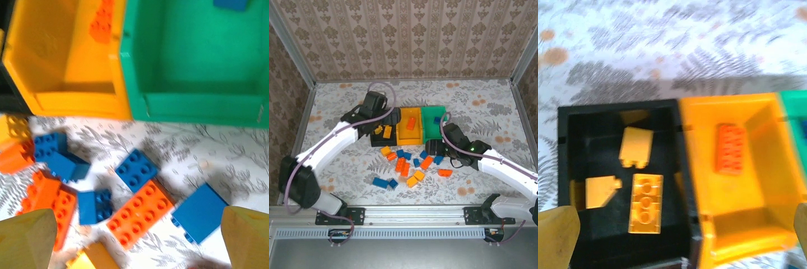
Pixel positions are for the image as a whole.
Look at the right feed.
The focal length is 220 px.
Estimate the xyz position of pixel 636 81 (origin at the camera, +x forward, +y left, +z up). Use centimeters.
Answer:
(32.1, 5.2, 7.6)

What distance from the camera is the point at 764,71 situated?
1.185 feet

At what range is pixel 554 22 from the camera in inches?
13.10

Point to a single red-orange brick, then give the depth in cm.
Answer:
(730, 148), 28.4 cm

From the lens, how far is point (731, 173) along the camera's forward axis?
0.28 meters

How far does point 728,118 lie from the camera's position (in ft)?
0.94

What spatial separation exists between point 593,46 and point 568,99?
0.09 m

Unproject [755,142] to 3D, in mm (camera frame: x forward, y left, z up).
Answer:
(293, -114, -10)

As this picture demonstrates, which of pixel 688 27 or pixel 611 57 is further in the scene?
pixel 688 27

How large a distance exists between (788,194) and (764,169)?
4.7 cm

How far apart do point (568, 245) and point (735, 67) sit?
1.120 feet

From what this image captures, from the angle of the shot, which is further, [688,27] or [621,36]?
[688,27]

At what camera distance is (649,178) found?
0.845 feet

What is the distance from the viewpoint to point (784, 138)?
239 mm

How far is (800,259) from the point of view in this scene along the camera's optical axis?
27.4 centimetres

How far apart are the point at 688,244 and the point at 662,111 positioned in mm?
138

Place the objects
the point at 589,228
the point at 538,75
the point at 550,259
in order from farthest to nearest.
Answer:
the point at 538,75 > the point at 589,228 > the point at 550,259

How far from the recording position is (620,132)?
0.923 ft
